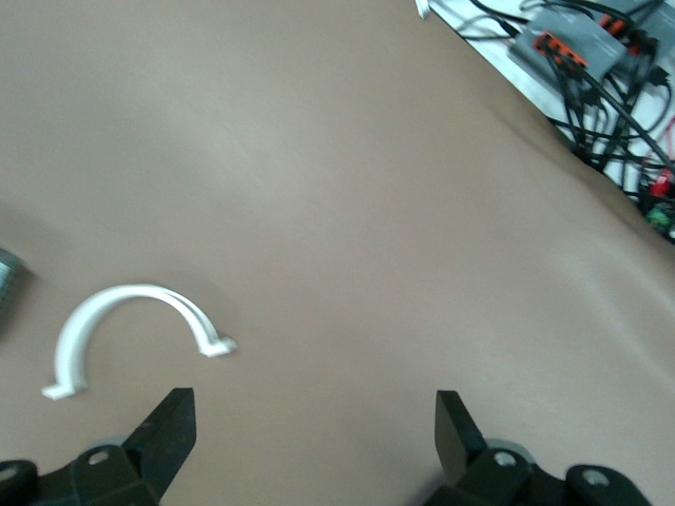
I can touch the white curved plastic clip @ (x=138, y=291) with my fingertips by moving 0.206 metres left, 0.002 metres up and 0.272 metres forward.
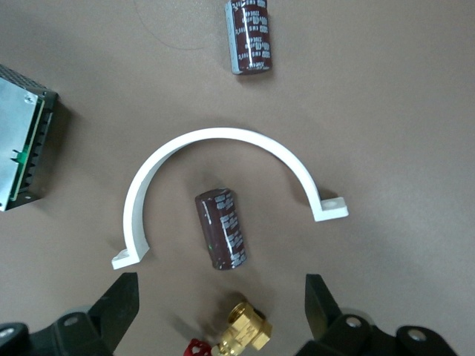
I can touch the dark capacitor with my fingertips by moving 0.004 metres left, 0.020 metres up and 0.061 metres forward.
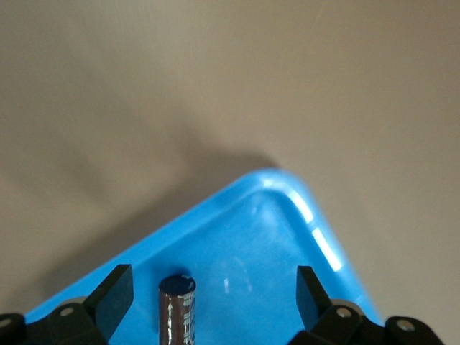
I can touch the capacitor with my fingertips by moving 0.031 metres left, 0.043 metres down and 0.043 metres forward.
